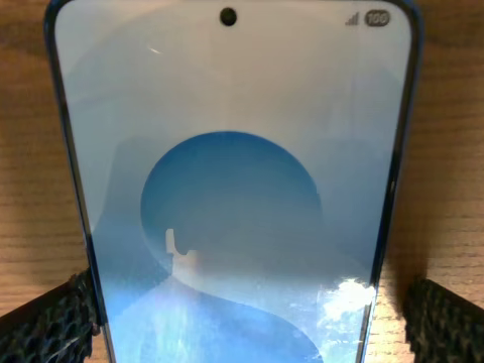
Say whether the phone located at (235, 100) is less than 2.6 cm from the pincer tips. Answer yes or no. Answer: no
